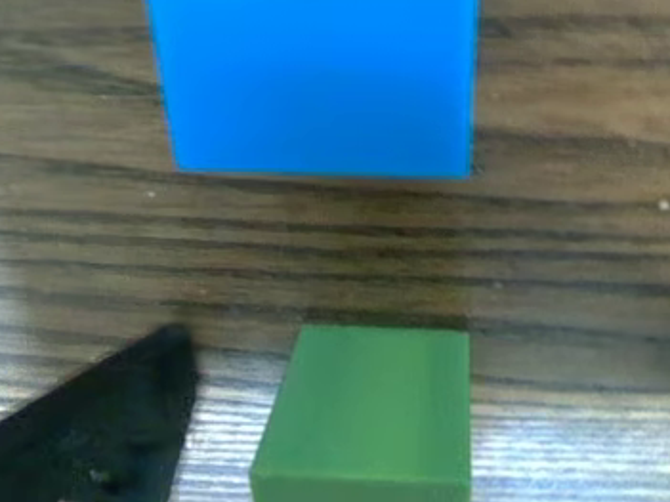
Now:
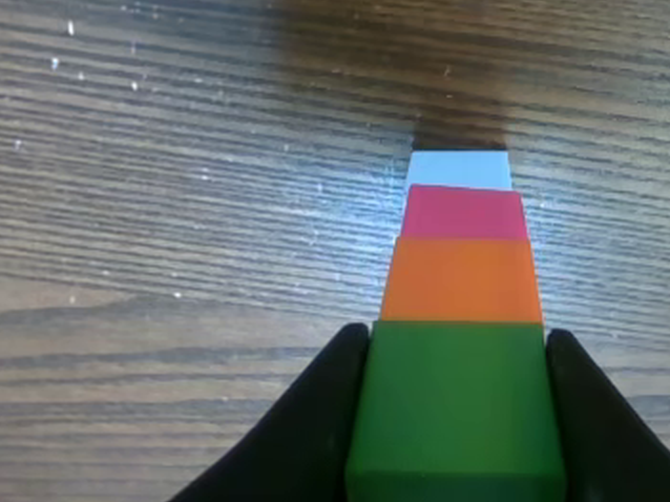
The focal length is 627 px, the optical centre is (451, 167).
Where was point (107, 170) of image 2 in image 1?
out of view
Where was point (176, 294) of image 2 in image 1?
out of view
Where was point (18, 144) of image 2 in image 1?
out of view
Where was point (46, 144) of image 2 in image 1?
out of view
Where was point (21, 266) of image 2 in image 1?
out of view
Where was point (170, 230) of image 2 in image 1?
out of view
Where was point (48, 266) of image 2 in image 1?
out of view
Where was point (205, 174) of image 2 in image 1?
out of view
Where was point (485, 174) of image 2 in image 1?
out of view
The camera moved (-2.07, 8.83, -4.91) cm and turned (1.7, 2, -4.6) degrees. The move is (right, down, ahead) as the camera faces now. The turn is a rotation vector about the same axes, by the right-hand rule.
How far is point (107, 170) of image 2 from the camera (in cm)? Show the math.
Match in image 1: out of view, so can't triangulate
Depth: about 17.1 cm
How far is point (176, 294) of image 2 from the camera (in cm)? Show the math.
Match in image 1: out of view, so can't triangulate
Depth: about 18.7 cm
